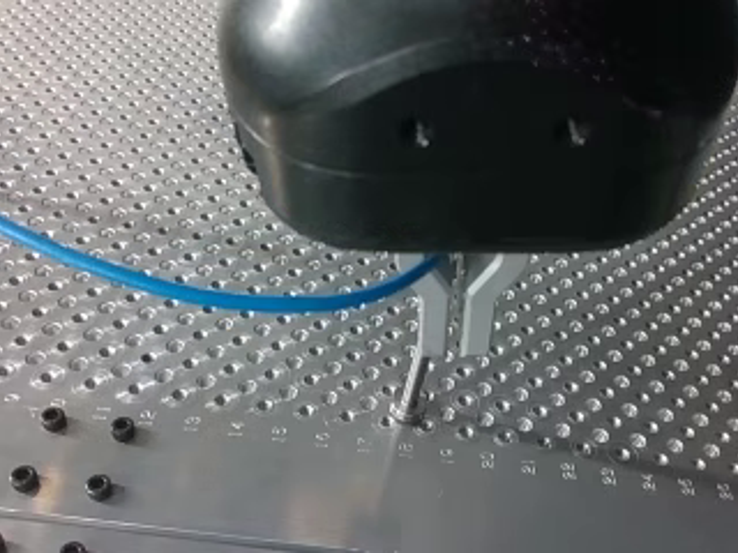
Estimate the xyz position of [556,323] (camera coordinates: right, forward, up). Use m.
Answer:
(0.112, 0.414, -0.028)

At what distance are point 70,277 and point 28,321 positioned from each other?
3.6 cm

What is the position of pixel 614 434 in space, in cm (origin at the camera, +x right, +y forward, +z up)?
(12.7, 35.6, -8.2)

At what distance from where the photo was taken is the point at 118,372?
34.4 centimetres

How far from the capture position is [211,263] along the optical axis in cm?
41.0

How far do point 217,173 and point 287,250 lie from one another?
9.1 centimetres

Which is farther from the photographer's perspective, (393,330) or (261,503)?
(393,330)

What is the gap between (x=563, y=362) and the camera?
39.5 centimetres

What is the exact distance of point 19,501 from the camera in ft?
0.937

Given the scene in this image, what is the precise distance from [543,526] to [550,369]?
10.2cm

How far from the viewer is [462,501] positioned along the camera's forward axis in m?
0.313

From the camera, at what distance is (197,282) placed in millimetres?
397

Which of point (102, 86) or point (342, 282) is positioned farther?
point (102, 86)

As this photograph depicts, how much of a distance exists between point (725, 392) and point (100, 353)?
338mm

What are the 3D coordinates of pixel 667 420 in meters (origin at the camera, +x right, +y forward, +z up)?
(0.161, 0.371, -0.078)

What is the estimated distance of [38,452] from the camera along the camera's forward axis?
0.303 m

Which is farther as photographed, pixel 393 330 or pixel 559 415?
pixel 393 330

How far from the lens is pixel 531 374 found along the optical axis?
1.246 ft

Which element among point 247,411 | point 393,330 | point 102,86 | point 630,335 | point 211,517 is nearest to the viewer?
point 211,517

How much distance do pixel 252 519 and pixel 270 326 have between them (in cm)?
11.5

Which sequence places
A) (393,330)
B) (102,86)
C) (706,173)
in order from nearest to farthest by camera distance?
(393,330), (102,86), (706,173)

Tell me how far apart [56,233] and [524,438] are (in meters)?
0.284

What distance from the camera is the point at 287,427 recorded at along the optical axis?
1.084ft
